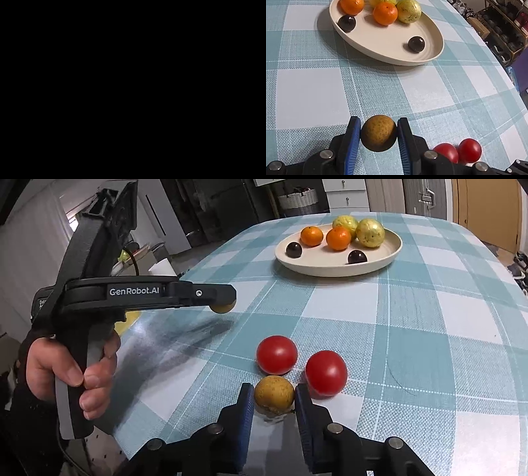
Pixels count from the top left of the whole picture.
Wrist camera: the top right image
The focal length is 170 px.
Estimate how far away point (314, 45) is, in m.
0.247
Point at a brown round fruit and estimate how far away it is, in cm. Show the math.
Position in the image: (378, 136)
Edge pixels: (378, 114), (378, 152)
Size in pixels = 152 - 114 = 38 px
Physical size ≈ 2.8 cm
Depth = focal length · physical size / size in pixels = 170 · 2.8 / 38 = 12.5 cm
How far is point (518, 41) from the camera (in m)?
1.430
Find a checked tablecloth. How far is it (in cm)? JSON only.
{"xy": [272, 76], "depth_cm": 19.1}
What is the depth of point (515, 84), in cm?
102.8
